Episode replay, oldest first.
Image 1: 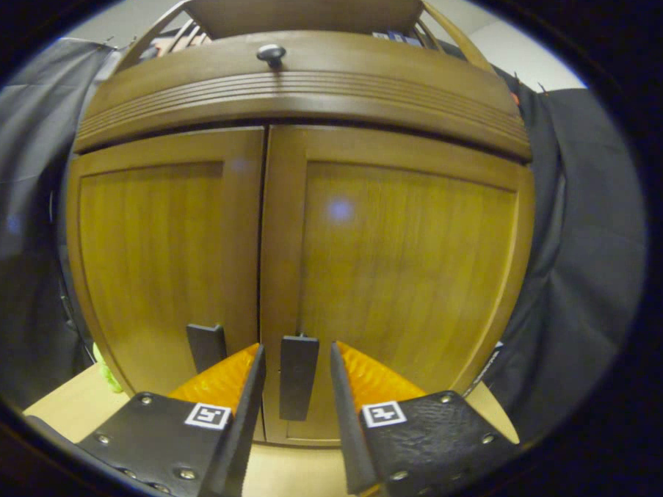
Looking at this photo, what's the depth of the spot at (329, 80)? Approximately 5.3 inches.
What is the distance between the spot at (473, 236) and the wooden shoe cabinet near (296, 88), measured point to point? Approximately 7.7 inches.
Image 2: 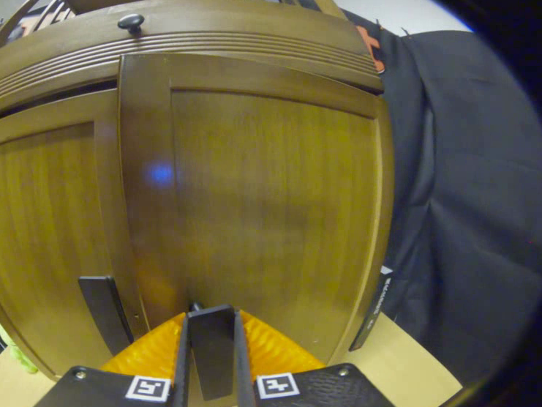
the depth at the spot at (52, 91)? Approximately 4.4 inches.
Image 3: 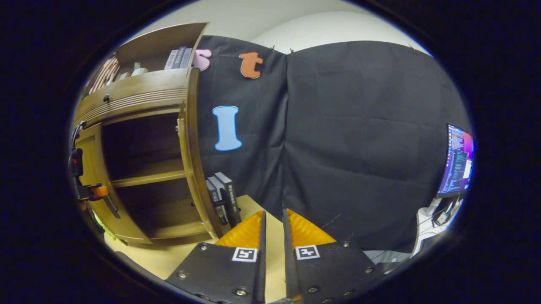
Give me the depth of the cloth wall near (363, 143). Approximately 23.1 inches.
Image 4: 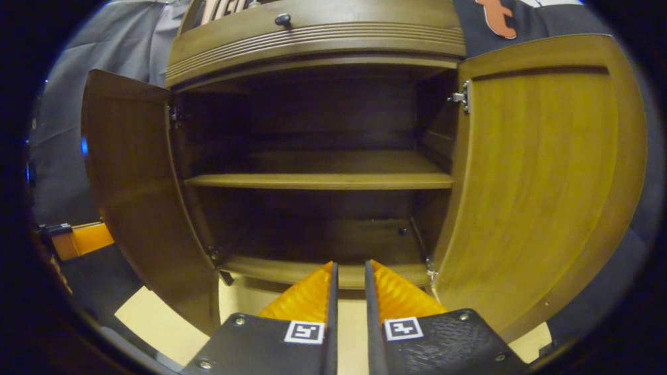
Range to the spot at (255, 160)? Approximately 20.4 inches.
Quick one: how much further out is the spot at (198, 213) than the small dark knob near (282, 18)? Approximately 8.7 inches.
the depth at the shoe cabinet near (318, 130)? Approximately 23.8 inches.
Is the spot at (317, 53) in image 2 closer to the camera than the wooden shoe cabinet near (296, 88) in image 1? No.
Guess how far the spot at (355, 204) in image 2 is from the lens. Approximately 8.7 inches.
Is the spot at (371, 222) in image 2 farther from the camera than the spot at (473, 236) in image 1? Yes.
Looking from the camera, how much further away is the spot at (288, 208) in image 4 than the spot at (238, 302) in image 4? Approximately 10.2 inches.
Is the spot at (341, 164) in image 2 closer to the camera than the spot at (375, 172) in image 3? Yes.
